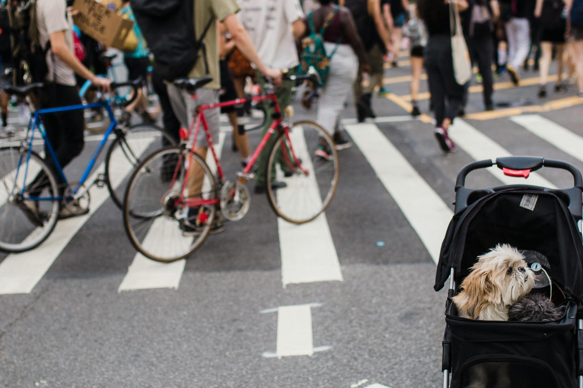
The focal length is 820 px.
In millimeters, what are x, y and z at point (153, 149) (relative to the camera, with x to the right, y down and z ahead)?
(-1088, -353, 6455)

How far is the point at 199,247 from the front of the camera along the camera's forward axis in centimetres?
633

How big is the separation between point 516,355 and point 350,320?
2.11 metres

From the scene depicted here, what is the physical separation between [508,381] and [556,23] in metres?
10.5

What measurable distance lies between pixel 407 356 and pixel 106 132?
355 centimetres

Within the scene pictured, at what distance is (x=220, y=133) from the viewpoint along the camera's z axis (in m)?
10.7

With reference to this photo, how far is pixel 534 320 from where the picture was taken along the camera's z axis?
9.17 feet

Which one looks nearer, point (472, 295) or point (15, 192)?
point (472, 295)

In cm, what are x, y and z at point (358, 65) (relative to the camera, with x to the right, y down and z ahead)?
(79, -152, 964)

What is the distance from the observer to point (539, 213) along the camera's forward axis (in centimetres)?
314

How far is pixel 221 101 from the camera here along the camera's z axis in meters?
7.66

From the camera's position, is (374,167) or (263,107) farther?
(374,167)

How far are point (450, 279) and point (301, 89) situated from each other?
36.3ft

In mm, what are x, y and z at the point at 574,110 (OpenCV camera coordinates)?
(3992, -1177, 11531)

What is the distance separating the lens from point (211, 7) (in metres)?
6.16

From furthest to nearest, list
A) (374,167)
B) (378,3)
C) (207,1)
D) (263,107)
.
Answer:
(378,3)
(374,167)
(263,107)
(207,1)

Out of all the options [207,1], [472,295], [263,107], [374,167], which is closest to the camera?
[472,295]

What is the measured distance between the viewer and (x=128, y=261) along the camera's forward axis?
6.21m

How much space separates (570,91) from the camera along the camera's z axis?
1313 cm

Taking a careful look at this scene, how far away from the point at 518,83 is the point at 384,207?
768 cm

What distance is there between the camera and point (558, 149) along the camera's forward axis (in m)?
9.26

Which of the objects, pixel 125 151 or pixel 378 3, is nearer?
pixel 125 151

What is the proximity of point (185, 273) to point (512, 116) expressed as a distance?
6.91 metres
